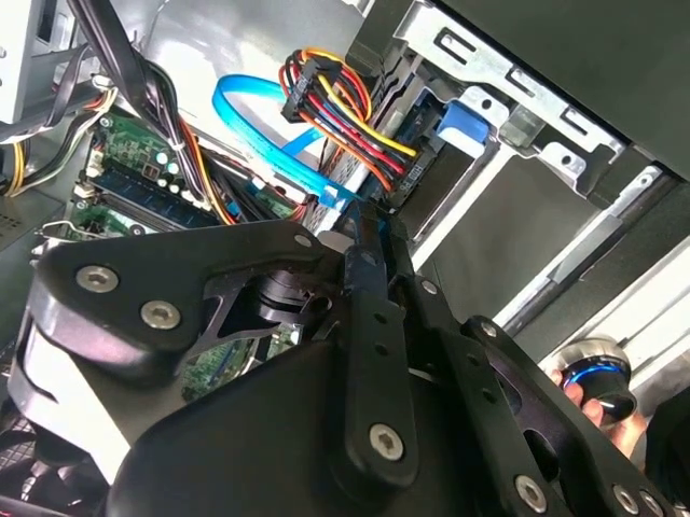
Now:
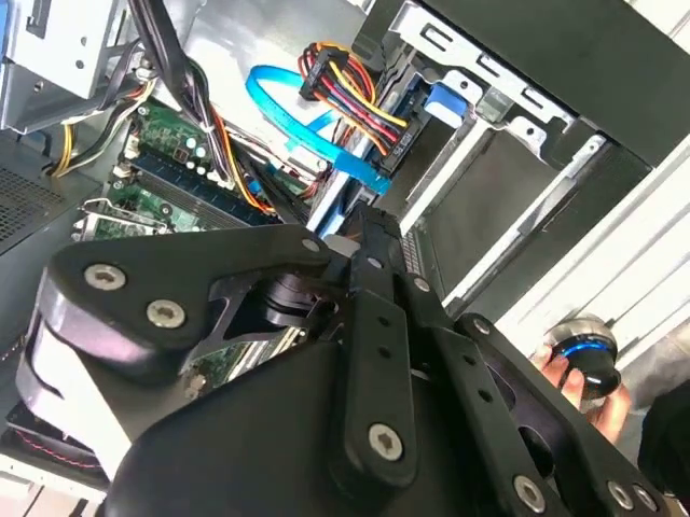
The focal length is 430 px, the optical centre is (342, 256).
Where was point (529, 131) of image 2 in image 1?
[565, 160]
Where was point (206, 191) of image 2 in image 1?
[180, 213]
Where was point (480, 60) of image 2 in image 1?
[510, 76]
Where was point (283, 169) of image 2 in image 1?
[266, 187]
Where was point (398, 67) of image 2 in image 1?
[398, 74]
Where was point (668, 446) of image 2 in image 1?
[673, 455]
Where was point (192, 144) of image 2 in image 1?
[163, 160]
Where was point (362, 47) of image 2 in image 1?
[359, 59]
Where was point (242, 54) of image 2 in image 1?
[218, 57]
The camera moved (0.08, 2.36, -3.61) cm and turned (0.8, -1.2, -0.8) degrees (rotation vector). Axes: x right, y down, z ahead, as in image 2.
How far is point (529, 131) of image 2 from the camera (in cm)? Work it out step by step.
Match in image 1: (565, 160)
Lens distortion: small
Corrected for the turn = (565, 160) rotated by (-0.8, 1.2, 0.8) degrees = (577, 168)
Disparity in x = 577 − 529 = 48 px
Pixels from centre = 577 − 342 = 235 px
Depth = (focal length × move right − pixels from centre × move ahead) ÷ disparity = (430 × 0.08 − 235 × (-3.61)) ÷ 48 = (34.4 − (-848.35)) ÷ 48 = 882.75 ÷ 48 = 18.4 cm
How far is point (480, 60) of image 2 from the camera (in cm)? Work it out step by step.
Match in image 1: (510, 76)
Lens distortion: small
Corrected for the turn = (510, 76) rotated by (-0.8, 1.2, 0.8) degrees = (522, 84)
Disparity in x = 522 − 480 = 42 px
Pixels from centre = 522 − 342 = 180 px
Depth = (focal length × move right − pixels from centre × move ahead) ÷ disparity = (430 × 0.08 − 180 × (-3.61)) ÷ 42 = (34.4 − (-649.8)) ÷ 42 = 684.2 ÷ 42 = 16.3 cm
